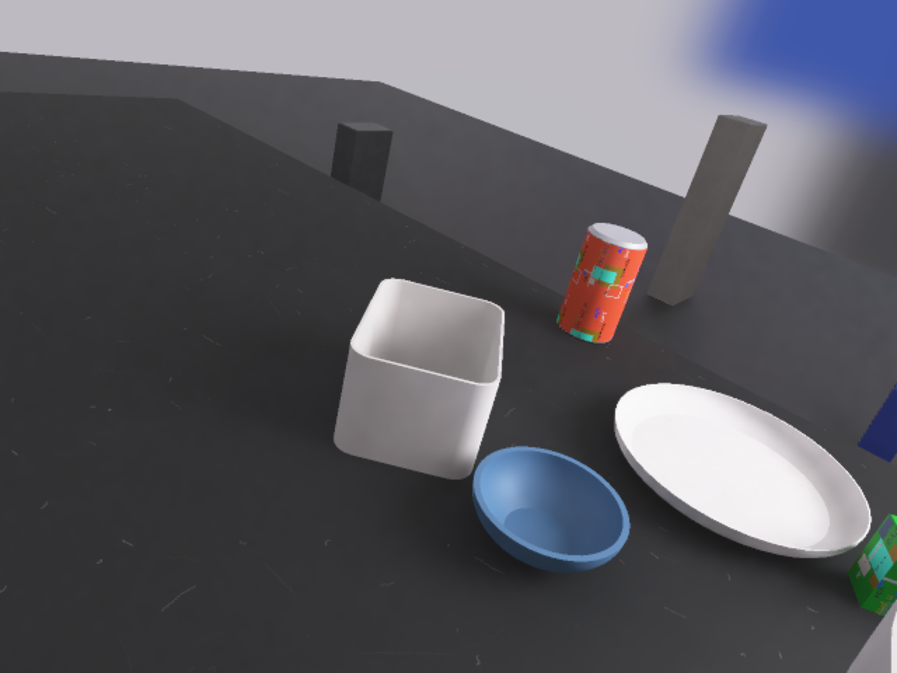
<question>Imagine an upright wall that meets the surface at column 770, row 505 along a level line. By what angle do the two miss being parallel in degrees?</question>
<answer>90</answer>
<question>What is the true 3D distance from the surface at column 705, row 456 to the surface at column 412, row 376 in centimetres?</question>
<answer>29.1</answer>
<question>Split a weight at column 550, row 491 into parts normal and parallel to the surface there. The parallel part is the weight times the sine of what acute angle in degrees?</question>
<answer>41</answer>
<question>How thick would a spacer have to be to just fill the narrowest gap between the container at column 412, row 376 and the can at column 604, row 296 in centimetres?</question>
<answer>18.2</answer>
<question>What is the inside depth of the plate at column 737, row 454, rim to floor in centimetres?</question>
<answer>2.1</answer>
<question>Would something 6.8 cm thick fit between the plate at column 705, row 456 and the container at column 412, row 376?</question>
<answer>Yes.</answer>
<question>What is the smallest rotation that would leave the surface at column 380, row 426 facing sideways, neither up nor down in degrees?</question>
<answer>0</answer>
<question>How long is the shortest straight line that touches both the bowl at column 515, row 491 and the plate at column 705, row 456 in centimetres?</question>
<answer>5.1</answer>
